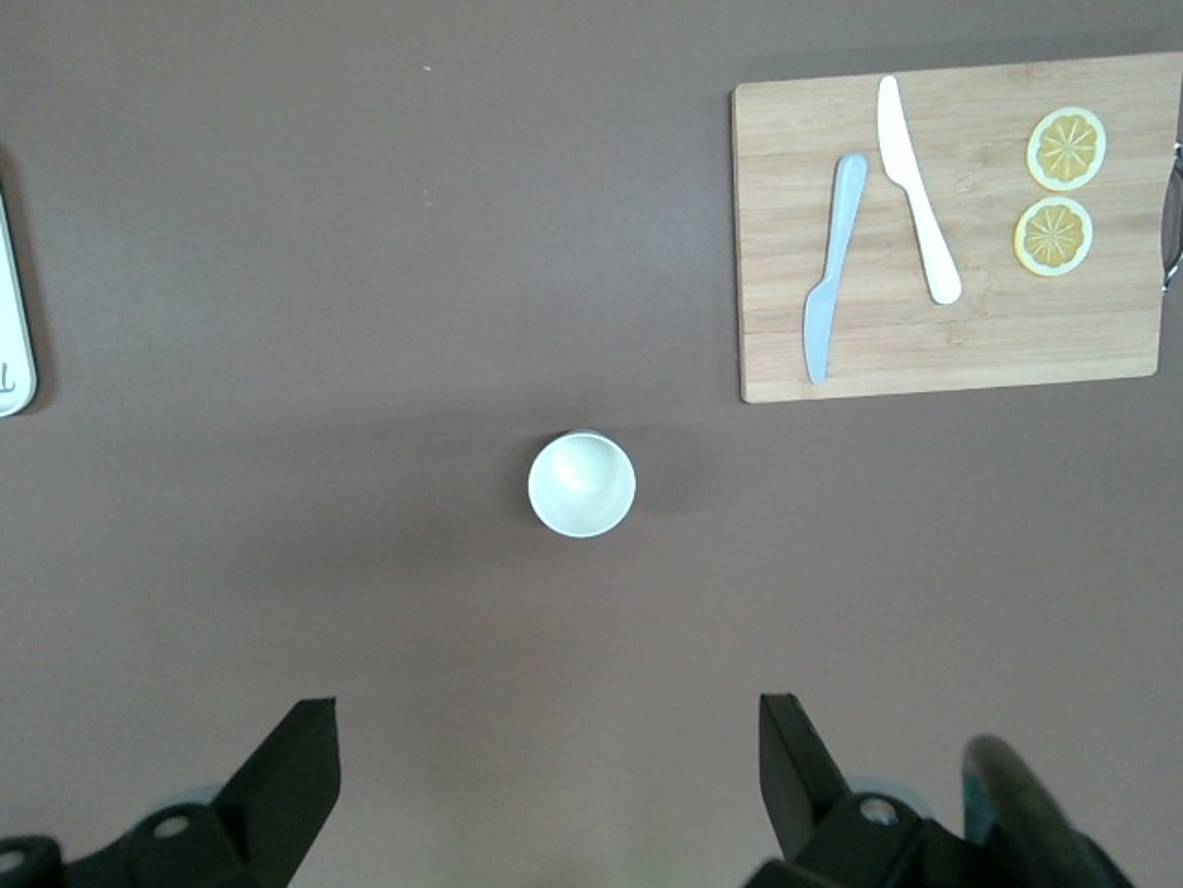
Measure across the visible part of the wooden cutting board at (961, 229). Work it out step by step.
Physical size ≈ 24.1 cm
Endpoints: (950, 69), (972, 386)
Apparent size = sqrt((972 - 950)^2 + (386 - 69)^2) = 318 px
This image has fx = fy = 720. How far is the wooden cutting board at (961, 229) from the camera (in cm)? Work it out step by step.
Depth = focal length * physical size / apparent size = 720 * 24.1 / 318 = 54.6 cm
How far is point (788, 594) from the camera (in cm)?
61.6
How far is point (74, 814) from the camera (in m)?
0.65
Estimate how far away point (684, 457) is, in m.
0.59
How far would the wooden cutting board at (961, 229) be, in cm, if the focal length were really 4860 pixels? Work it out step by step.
Depth = focal length * physical size / apparent size = 4860 * 24.1 / 318 = 368.3 cm
